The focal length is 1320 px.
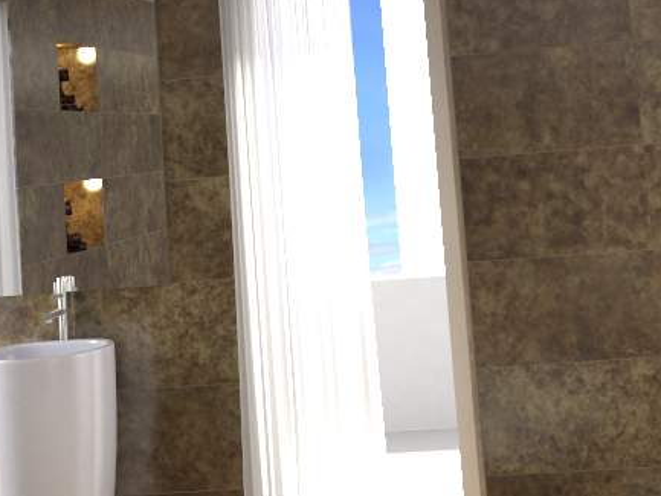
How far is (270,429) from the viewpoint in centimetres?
474

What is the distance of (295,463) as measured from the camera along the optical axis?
4781 mm

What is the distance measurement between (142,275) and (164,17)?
92cm

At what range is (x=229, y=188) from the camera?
474 centimetres

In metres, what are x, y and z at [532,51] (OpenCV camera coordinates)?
(0.70, -0.68, 4.54)

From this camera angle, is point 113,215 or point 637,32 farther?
point 113,215

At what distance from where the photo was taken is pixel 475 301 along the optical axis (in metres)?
4.65

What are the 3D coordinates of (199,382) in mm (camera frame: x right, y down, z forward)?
(-454, 451, 4821)

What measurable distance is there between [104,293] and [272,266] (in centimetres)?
62

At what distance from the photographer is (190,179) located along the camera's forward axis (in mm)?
4765

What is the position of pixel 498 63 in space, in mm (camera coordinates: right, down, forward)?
(586, -639, 4563)

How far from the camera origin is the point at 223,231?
15.6ft

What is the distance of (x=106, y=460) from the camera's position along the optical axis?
182 inches

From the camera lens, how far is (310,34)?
4.62 m

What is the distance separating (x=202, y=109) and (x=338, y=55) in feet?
1.74

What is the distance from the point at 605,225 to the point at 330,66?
1.10 meters

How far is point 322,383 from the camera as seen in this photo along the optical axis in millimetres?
4706

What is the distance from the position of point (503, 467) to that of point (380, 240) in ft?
53.3

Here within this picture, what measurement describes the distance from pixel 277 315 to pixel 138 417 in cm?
62
